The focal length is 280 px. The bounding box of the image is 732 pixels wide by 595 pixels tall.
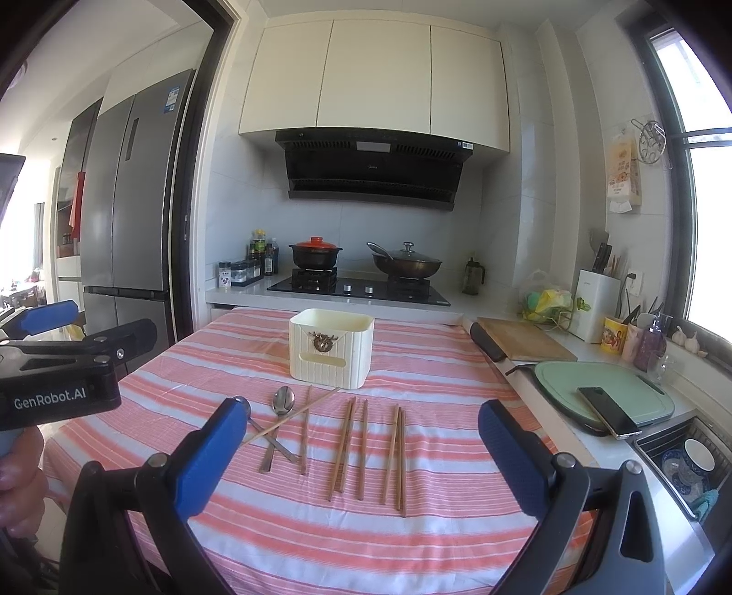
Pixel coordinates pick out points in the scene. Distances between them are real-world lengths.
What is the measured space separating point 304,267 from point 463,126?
0.98m

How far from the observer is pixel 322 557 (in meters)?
0.21

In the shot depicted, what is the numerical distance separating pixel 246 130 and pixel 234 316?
878mm

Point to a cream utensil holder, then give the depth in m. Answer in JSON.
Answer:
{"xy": [331, 348], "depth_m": 0.537}

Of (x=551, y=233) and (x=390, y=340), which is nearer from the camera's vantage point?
(x=390, y=340)

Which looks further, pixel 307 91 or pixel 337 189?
pixel 337 189

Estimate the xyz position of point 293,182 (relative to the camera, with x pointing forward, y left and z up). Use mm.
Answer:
(1338, 360, 710)

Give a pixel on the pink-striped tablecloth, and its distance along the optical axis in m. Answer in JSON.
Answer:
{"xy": [439, 513], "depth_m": 0.271}

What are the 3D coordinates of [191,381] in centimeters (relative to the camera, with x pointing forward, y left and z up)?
(50.1, 35.6, -13.6)

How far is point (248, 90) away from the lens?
956mm

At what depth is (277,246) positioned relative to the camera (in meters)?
1.53

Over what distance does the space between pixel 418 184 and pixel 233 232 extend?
94.5cm

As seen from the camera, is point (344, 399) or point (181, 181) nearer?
point (344, 399)

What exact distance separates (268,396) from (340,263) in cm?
114.9

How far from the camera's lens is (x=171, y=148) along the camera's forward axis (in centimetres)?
81.2

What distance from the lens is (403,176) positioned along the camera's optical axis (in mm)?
1271

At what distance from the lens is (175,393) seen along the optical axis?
1.475ft

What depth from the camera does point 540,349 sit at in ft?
2.04

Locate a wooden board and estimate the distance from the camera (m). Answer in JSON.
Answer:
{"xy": [526, 346], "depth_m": 0.639}

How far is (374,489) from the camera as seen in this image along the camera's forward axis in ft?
1.03

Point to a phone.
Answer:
(608, 412)

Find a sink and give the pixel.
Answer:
(654,448)
